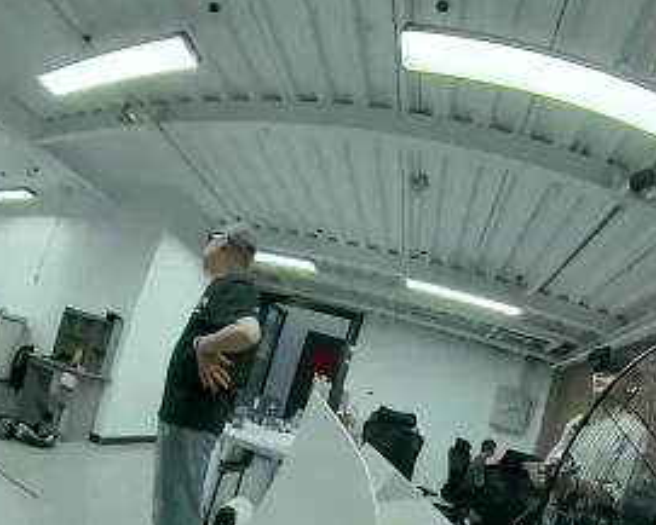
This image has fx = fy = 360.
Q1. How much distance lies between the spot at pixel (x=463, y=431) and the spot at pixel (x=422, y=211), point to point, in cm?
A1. 277.5cm.

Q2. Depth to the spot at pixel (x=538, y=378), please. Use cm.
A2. 419.0cm.

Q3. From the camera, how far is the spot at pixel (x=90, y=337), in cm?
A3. 380.9cm.

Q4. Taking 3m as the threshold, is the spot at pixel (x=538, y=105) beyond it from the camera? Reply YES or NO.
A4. NO.

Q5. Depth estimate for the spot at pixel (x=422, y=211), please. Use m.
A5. 3.438m.

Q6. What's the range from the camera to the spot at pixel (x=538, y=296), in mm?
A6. 3849mm.

